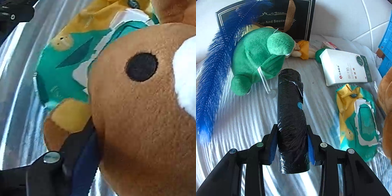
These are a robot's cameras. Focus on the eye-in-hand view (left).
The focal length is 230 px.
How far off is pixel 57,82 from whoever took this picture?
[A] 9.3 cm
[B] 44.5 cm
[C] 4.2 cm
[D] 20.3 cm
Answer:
D
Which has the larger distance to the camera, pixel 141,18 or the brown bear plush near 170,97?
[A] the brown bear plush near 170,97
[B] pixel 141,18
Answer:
B
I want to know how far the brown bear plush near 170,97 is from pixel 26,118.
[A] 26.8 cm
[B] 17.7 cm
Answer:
B
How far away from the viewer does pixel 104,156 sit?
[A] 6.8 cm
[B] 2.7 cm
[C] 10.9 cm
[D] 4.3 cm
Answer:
C
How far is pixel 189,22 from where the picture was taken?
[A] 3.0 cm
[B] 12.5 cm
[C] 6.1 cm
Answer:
B
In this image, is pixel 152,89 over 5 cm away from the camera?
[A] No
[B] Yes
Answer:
B
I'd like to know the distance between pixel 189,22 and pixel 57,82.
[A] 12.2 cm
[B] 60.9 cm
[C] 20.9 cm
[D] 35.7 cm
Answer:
A
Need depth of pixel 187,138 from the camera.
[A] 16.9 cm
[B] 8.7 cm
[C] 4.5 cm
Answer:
B
